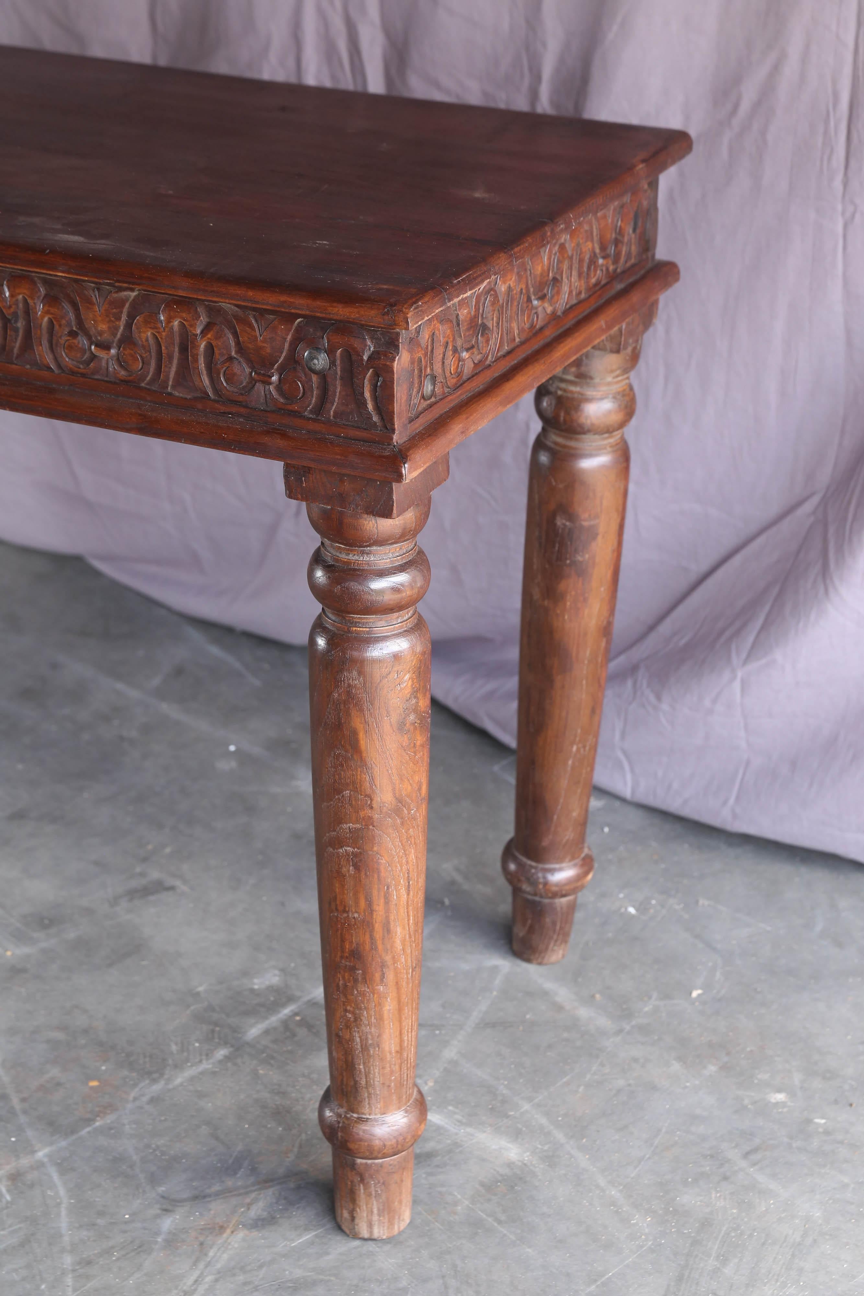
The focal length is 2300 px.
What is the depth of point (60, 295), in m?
1.72
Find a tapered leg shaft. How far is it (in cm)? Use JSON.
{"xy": [371, 848], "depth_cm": 181.4}
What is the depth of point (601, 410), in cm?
208.8
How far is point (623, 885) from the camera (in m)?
2.49
